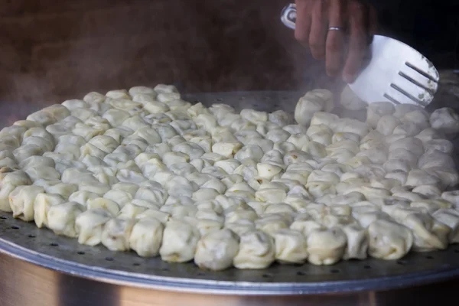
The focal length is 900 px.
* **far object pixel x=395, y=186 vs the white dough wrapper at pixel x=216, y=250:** pixel x=395, y=186
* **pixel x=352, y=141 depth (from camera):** 107.2 cm
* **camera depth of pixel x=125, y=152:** 105.5 cm
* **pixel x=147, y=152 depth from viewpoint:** 106.0 cm
